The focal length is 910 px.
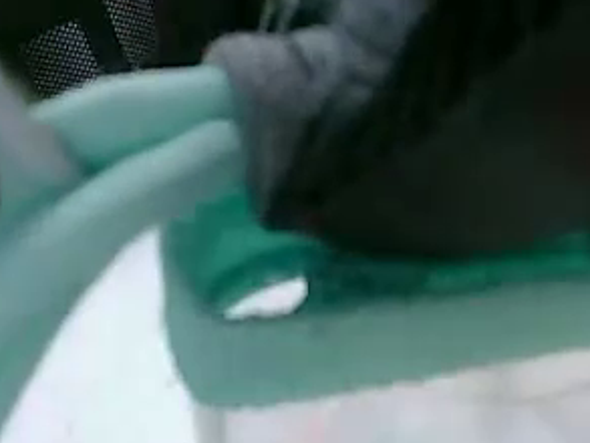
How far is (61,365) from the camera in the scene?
1.430 feet

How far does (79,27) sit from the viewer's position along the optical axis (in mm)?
640

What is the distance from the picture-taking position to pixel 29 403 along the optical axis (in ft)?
1.372

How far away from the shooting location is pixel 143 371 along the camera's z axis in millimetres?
416

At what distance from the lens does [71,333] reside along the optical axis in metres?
0.455

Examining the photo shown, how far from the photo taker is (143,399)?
401 millimetres

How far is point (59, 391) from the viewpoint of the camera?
1.380ft

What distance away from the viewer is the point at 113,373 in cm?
42.0
